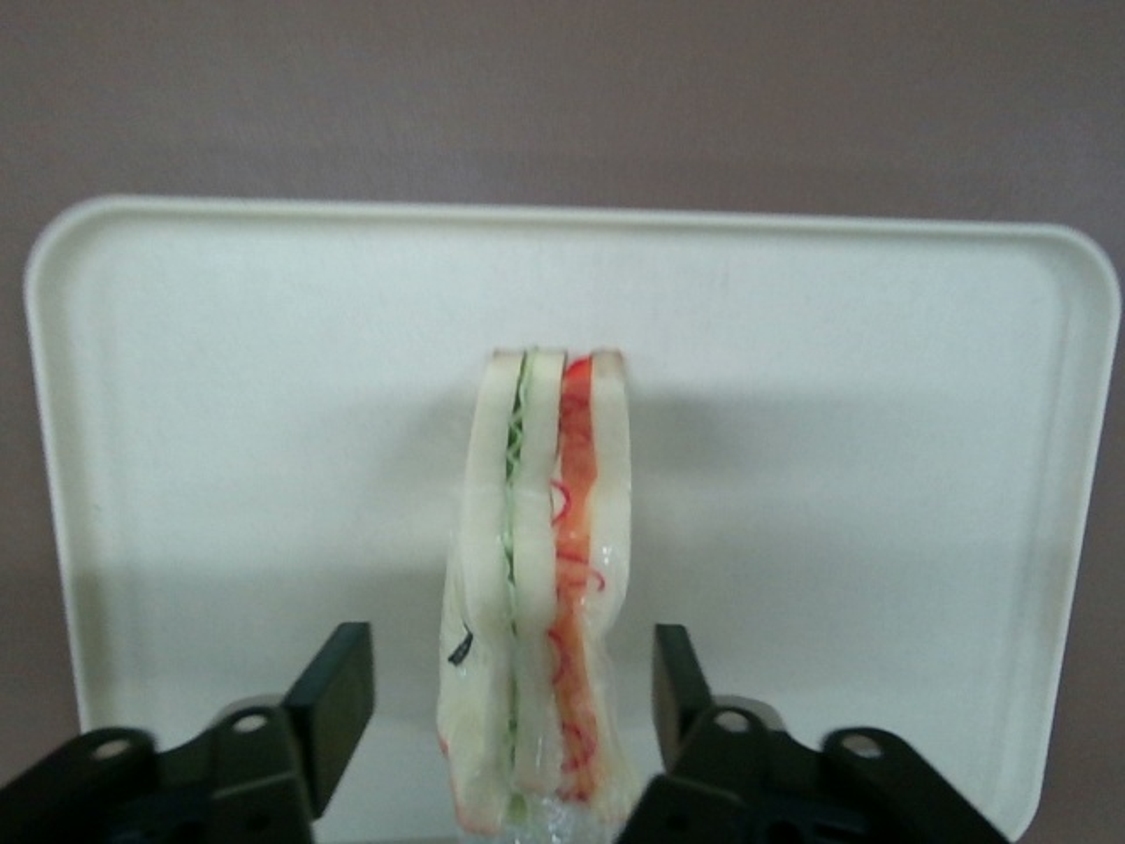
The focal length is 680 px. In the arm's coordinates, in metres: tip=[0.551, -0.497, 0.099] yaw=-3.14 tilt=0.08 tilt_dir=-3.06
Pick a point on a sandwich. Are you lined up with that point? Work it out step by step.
Sandwich: at (545, 582)
Where the gripper would land: (515, 606)
Offset right in the image ≈ 0.008 m
Offset up in the image ≈ 0.006 m
Image right, in the arm's axes = (cos(yaw), sin(yaw)) = (cos(-3.14), sin(-3.14)) = (-1.000, -0.002)
Image up, in the arm's axes = (-sin(yaw), cos(yaw)) = (0.002, -1.000)
Move = offset right · image right + offset up · image up = 0.008 · (-1.000, -0.002) + 0.006 · (0.002, -1.000) = (-0.008, -0.006) m
Goal = tip + move = (0.551, -0.497) + (-0.008, -0.006) = (0.543, -0.503) m
Distance to move = √((-0.008)² + (-0.006)²) = 0.010 m
Lined up (within 0.02 m)? 0.010 < 0.02, so yes
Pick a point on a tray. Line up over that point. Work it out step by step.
Tray: at (231, 387)
Where the gripper would land: (515, 606)
Offset right in the image ≈ -0.096 m
Offset up in the image ≈ 0.056 m
Image right, in the arm's axes = (cos(yaw), sin(yaw)) = (cos(-3.14), sin(-3.14)) = (-1.000, -0.002)
Image up, in the arm's axes = (-sin(yaw), cos(yaw)) = (0.002, -1.000)
Move = offset right · image right + offset up · image up = -0.096 · (-1.000, -0.002) + 0.056 · (0.002, -1.000) = (0.096, -0.056) m
Goal = tip + move = (0.551, -0.497) + (0.096, -0.056) = (0.647, -0.553) m
Distance to move = √(0.096² + (-0.056)²) = 0.111 m
Lined up already (within 0.02 m)? 0.111 ≥ 0.02, so no
